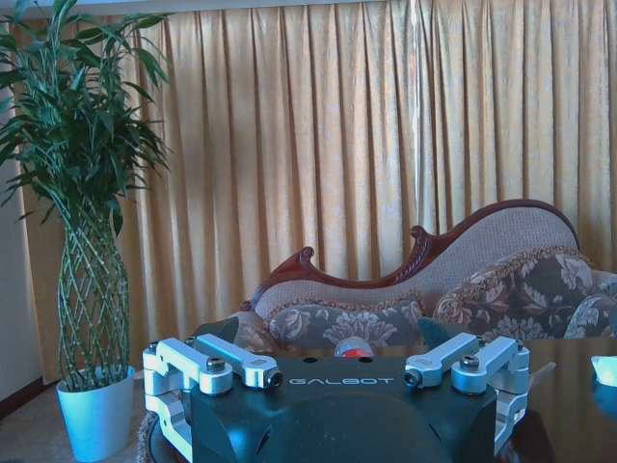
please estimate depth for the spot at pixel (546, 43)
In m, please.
2.382 m.
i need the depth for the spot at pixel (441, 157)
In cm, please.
241.5 cm.
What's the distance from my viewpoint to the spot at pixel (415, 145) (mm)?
2388 mm.
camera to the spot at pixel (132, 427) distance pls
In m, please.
1.834 m.
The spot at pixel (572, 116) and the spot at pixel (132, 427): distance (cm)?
309.9 cm.
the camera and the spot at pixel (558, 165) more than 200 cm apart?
Yep.
